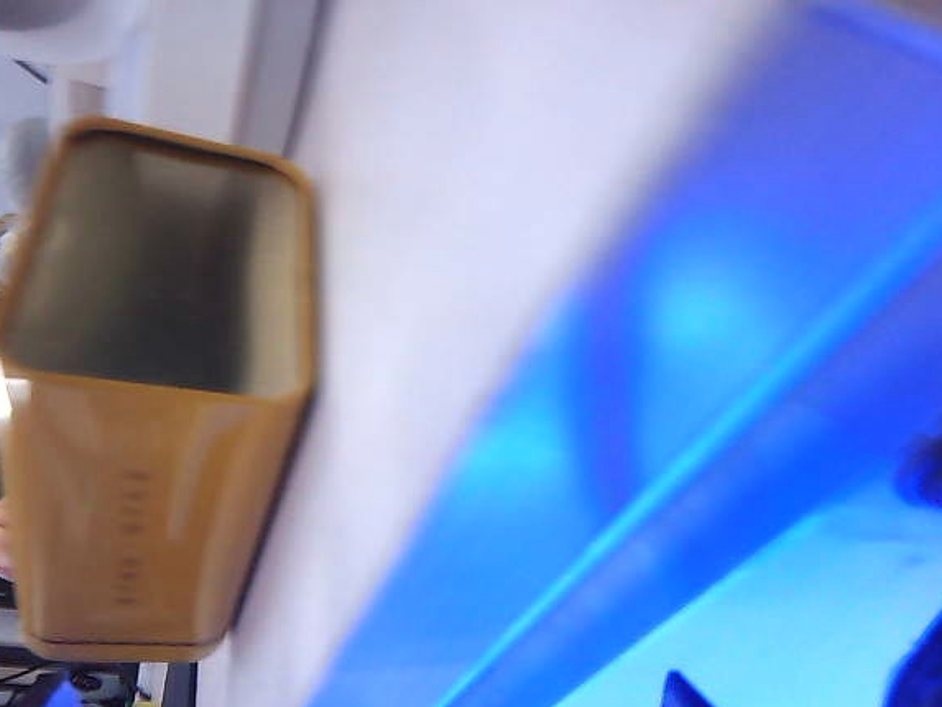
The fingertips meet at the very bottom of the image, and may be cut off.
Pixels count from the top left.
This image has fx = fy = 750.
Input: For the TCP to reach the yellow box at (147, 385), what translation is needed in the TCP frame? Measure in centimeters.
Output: 5 centimetres to the left, then 1 centimetre up, then 6 centimetres forward
